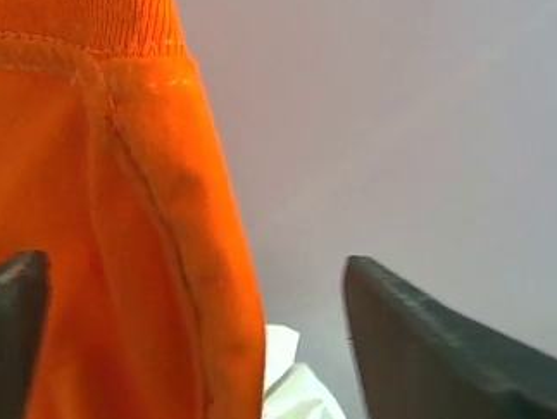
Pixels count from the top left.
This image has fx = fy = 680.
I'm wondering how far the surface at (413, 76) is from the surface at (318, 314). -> 234 millimetres.
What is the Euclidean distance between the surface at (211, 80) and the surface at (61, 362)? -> 331 millimetres.
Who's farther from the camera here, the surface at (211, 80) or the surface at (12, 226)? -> The surface at (211, 80).
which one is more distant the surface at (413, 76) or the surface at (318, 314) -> The surface at (318, 314).
